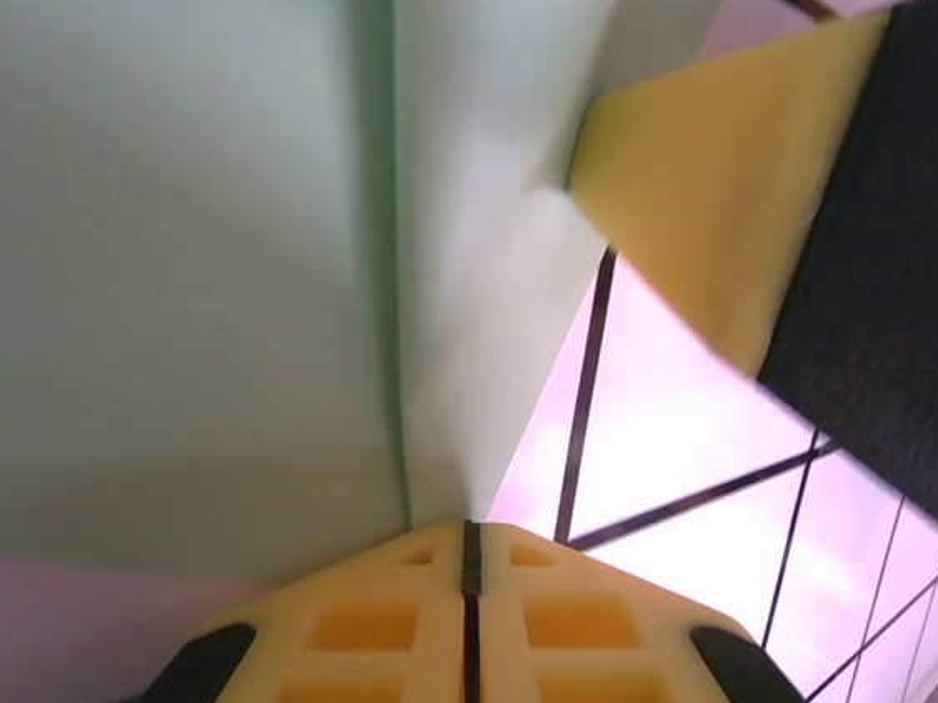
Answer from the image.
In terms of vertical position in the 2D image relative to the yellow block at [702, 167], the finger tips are further down.
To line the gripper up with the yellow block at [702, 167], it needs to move 2.3 centimetres to the right.
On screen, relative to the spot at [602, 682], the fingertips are higher.
